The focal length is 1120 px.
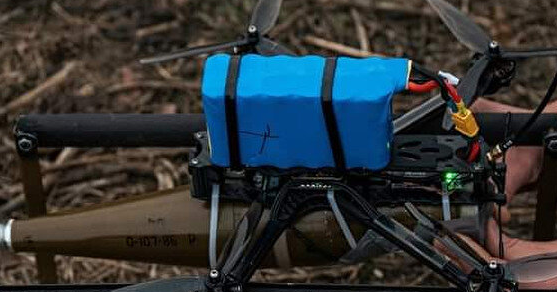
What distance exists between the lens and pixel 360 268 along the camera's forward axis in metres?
3.47

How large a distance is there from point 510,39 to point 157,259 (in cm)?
211

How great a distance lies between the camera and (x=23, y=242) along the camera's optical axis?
2.63 m

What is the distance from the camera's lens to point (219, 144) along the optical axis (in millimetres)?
2281

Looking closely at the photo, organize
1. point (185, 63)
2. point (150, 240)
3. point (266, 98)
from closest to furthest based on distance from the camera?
point (266, 98) < point (150, 240) < point (185, 63)

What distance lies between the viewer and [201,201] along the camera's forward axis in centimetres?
252

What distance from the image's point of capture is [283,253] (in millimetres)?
2488

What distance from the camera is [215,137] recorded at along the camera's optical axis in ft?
7.44

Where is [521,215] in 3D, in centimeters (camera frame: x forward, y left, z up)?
(356, -78, -22)

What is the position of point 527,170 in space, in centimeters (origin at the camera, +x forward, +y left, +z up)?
(291, -65, -6)

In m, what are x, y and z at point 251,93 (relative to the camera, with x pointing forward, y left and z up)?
(2.17, 0.05, 0.10)

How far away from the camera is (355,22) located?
430 centimetres

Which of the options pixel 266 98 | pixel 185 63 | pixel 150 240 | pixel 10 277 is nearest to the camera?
pixel 266 98

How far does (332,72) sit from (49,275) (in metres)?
1.19

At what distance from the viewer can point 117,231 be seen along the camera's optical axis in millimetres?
2599

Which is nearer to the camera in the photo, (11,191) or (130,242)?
(130,242)

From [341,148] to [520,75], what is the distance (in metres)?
1.98

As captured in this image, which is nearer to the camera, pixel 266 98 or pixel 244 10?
pixel 266 98

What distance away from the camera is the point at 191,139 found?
2629mm

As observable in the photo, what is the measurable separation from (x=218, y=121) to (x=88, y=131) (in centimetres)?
56

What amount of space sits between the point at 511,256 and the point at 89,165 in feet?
5.76

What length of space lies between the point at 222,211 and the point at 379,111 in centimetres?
50

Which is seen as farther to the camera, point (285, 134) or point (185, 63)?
point (185, 63)
